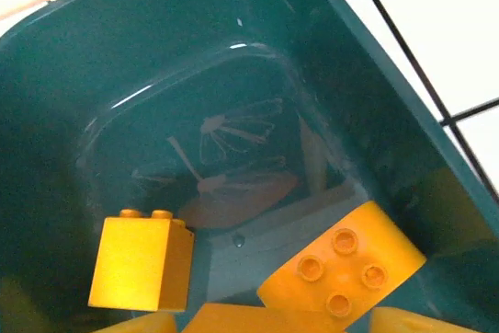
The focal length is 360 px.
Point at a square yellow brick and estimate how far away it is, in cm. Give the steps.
Position in the image: (144, 260)
Edges: (97, 255), (191, 264)
Size in the image = √((191 − 97)² + (264 − 255)²) = 94 px
Actual size ≈ 4.2 cm
Depth = focal length × actual size ÷ size in the image = 360 × 4.2 ÷ 94 = 16.1 cm
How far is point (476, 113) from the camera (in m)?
0.185
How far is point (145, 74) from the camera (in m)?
0.204
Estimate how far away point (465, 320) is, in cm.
14.0
